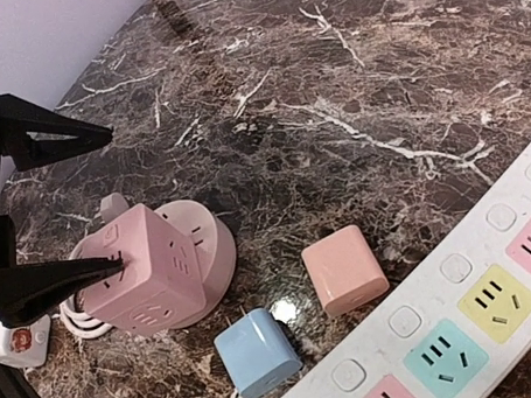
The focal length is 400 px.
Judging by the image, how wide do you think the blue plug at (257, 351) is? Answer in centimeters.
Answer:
Maybe 4.4 cm.
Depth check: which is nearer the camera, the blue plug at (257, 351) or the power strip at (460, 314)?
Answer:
Pretty sure it's the power strip.
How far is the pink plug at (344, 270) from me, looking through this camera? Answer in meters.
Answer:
0.241 m.
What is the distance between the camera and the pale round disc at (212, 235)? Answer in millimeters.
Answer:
285 mm, roughly.
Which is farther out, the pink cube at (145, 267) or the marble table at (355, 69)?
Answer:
The marble table, by depth.
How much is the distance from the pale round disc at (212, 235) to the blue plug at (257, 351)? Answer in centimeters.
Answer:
It's about 9.5 cm.
